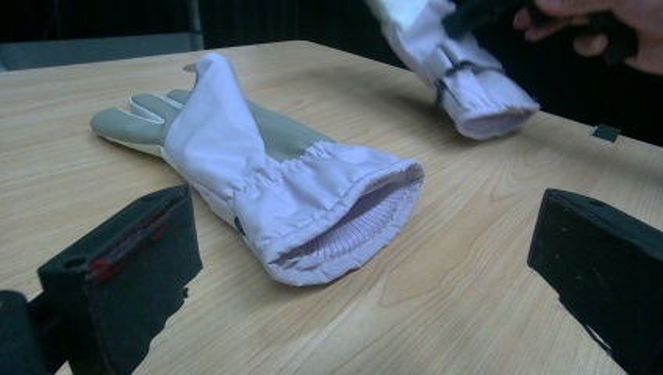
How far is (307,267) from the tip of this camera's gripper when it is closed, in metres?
0.056

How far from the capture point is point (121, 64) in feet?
1.420

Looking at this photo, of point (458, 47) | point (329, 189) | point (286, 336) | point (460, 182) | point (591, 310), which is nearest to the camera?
point (591, 310)

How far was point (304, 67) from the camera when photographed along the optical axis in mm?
486

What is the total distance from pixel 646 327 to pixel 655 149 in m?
0.389

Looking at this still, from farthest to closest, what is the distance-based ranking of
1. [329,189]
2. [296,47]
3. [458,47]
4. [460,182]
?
[296,47] → [458,47] → [460,182] → [329,189]

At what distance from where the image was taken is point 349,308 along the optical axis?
15.5cm

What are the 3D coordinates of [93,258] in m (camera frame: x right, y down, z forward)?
(-0.041, 0.012, 0.057)

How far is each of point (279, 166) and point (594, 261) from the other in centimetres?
14.7

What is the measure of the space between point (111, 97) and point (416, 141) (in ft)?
0.996

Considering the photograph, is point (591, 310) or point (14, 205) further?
point (14, 205)

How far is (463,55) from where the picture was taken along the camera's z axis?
0.302 meters

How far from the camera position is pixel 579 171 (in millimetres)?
290

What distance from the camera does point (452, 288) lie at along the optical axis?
170 millimetres

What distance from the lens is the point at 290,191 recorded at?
174 millimetres

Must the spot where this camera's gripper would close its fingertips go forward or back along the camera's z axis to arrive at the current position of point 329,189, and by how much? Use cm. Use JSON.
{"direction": "forward", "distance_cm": 5.5}

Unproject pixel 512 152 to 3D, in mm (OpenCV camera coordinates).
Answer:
(165, -33, 310)

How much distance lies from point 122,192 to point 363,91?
293 millimetres

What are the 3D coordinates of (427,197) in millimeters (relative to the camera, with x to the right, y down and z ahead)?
(67, 7, 236)

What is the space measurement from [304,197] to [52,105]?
0.293 meters

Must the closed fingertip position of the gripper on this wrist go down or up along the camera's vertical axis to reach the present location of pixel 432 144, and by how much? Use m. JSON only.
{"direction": "up", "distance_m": 0.047}

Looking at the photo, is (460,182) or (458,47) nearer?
(460,182)

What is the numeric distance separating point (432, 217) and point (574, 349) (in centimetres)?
9.7

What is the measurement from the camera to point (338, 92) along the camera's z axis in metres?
0.402

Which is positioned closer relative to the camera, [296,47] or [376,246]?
[376,246]

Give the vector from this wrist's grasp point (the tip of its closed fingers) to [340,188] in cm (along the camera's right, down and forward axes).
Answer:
(-0.5, -0.7, 5.3)

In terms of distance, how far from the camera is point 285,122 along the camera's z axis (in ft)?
0.831
